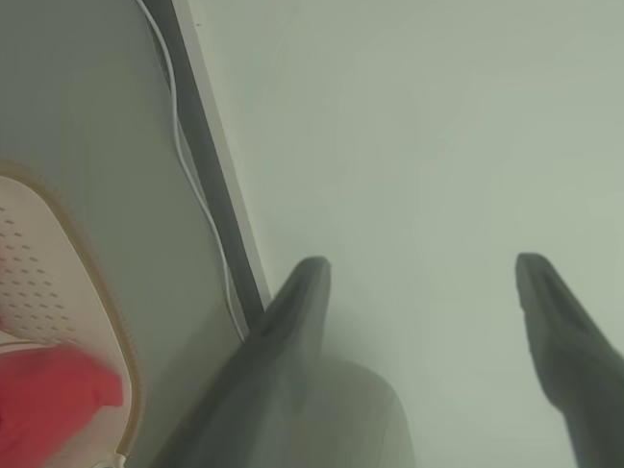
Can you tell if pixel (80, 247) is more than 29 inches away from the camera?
No.
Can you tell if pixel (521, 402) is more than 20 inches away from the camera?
Yes.
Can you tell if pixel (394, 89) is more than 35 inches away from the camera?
No.
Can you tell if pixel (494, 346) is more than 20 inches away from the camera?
Yes.
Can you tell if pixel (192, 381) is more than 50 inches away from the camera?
No.
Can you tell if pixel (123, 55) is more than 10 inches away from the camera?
Yes.
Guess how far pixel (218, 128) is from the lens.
Depth: 30.2 inches.
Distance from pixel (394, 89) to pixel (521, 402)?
Somewhere around 25.0 inches.
